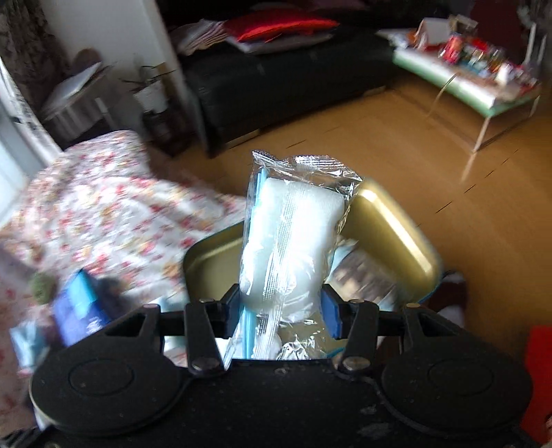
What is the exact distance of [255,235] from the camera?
13.5 centimetres

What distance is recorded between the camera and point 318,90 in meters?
1.070

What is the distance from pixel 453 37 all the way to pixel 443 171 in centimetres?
64.9

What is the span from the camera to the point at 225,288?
0.335m

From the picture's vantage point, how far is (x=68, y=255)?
404 millimetres

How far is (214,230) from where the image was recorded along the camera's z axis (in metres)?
0.441

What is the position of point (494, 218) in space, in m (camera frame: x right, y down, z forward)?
(0.800, -0.032, 0.726)

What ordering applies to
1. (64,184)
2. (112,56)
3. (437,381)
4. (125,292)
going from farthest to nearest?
(112,56)
(64,184)
(125,292)
(437,381)

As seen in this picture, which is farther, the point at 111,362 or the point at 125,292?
the point at 125,292

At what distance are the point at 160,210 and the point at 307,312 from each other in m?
0.401

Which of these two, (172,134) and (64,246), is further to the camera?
(172,134)

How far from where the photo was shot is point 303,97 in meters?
1.073

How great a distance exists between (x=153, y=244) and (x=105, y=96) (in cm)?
79.1

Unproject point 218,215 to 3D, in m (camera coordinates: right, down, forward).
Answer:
(-0.119, -0.021, 0.471)

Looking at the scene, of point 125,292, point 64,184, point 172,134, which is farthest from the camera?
point 172,134

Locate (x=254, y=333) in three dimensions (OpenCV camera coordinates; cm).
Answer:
(-1.5, 5.9, 13.3)

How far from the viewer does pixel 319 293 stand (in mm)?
131

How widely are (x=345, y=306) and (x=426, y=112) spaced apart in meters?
1.406

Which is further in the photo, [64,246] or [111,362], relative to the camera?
[64,246]

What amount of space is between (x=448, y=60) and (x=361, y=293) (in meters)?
1.201

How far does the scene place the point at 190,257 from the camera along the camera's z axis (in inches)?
13.72

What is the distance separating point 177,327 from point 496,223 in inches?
41.38

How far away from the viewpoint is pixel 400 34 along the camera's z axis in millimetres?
1121
